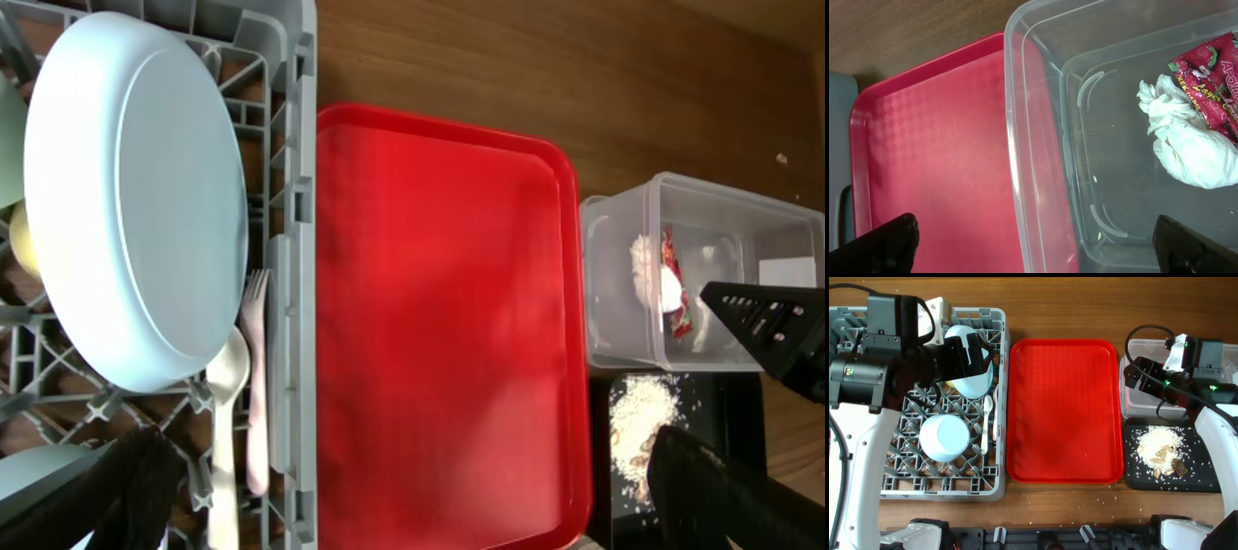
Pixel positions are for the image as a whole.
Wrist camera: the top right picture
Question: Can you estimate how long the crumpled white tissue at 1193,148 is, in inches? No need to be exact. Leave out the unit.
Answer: 3

